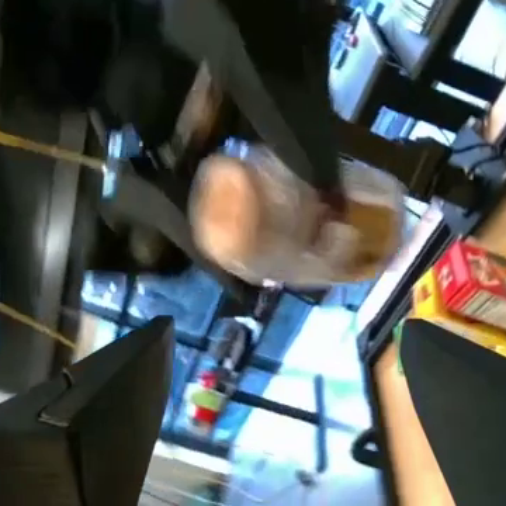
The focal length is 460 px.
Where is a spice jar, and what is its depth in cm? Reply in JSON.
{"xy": [270, 234], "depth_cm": 12.7}
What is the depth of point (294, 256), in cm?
13.2
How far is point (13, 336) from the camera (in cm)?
409.9
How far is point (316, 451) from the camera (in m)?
3.149
